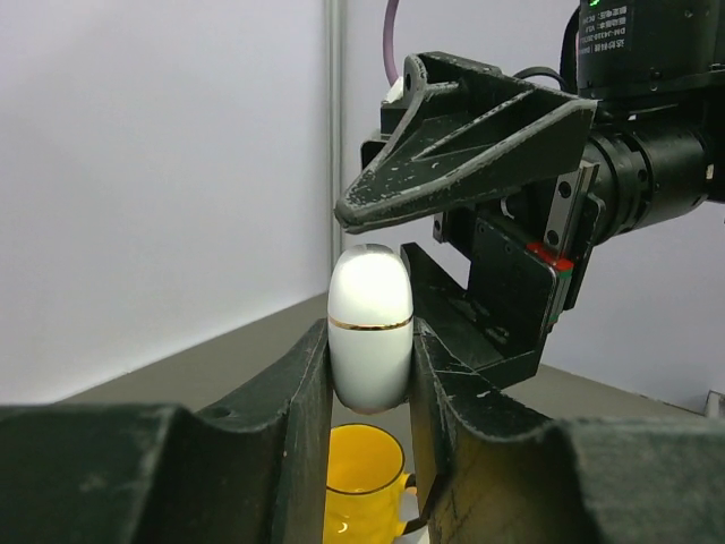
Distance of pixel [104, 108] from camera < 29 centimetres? no
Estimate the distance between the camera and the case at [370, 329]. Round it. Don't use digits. twelve centimetres
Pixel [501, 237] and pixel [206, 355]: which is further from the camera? pixel [206, 355]
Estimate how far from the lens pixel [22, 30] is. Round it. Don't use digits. fifty-two centimetres
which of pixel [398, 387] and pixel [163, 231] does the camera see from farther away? pixel [163, 231]
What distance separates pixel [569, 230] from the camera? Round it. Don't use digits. seventeen centimetres
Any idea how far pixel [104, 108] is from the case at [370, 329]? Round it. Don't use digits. sixty-five centimetres
